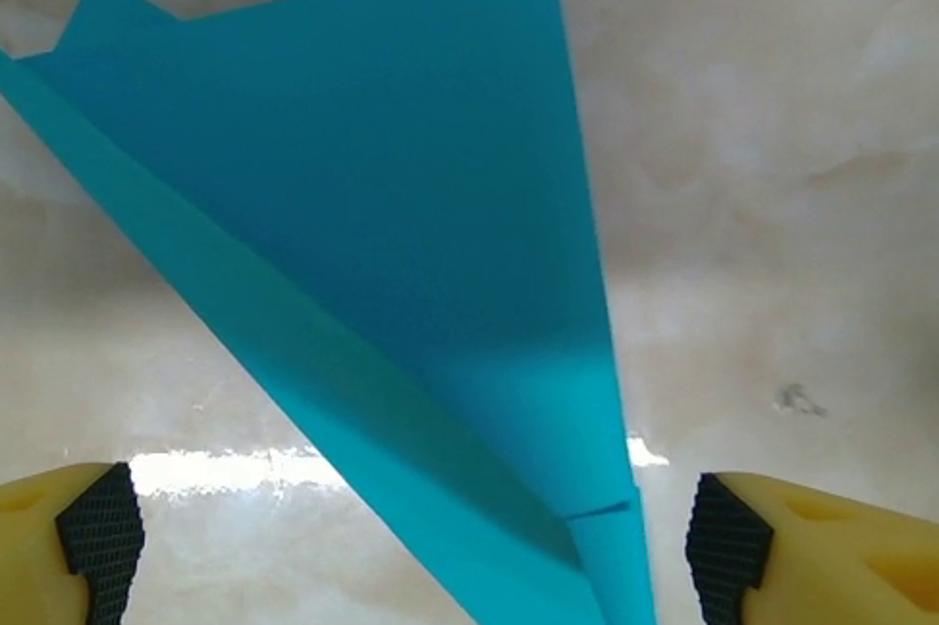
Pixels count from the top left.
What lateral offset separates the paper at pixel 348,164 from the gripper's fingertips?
Around 1.1 centimetres left.
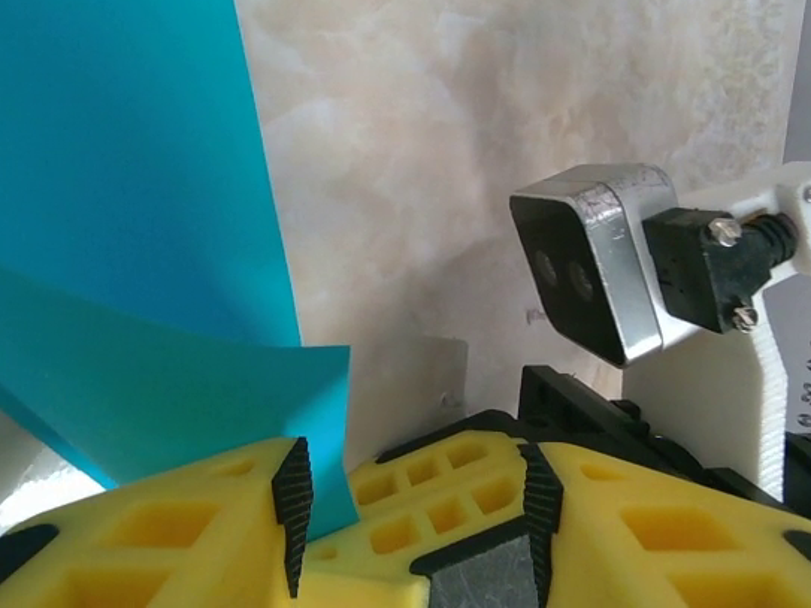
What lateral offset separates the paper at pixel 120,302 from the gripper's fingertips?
Around 5.1 centimetres left.
